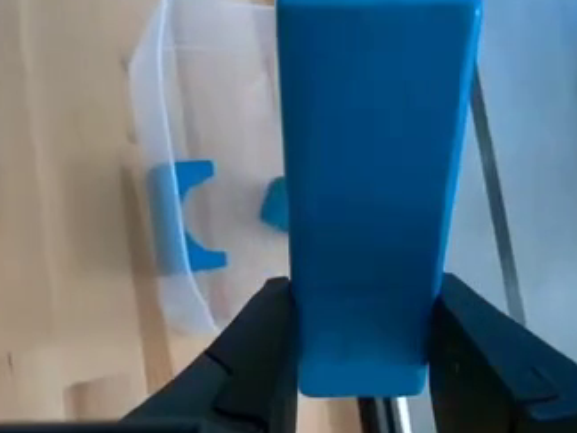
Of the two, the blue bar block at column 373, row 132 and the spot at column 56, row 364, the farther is the spot at column 56, row 364.
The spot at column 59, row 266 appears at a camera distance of 12.1 in.
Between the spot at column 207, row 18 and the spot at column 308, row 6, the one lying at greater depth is the spot at column 207, row 18.
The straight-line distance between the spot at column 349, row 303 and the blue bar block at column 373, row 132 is 1.2 in.
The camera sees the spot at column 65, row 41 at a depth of 12.7 in.
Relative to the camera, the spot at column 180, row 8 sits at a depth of 14.4 in.
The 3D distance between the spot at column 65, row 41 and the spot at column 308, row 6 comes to 11.5 in.
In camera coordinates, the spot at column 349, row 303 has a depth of 3.7 in.
